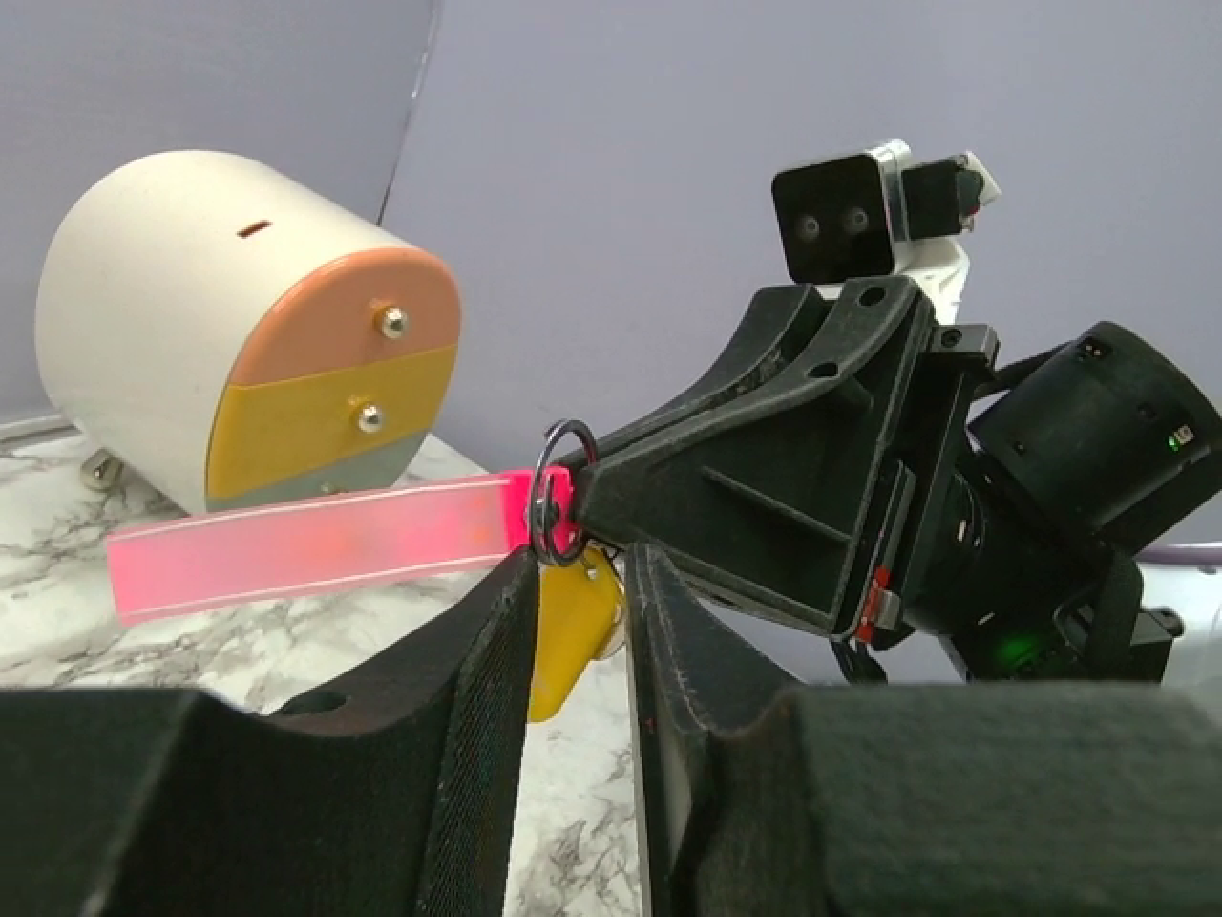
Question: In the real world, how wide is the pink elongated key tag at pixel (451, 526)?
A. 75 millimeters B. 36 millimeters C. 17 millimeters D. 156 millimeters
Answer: C. 17 millimeters

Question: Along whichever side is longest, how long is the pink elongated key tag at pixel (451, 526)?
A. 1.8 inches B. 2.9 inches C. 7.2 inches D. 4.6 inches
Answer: B. 2.9 inches

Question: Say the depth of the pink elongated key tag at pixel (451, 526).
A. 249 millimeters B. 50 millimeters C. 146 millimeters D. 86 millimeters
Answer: C. 146 millimeters

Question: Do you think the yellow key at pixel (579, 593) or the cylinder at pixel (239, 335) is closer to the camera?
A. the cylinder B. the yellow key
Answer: B. the yellow key

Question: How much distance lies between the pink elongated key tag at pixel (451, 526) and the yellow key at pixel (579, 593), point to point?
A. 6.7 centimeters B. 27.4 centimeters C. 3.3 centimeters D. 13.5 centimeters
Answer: C. 3.3 centimeters

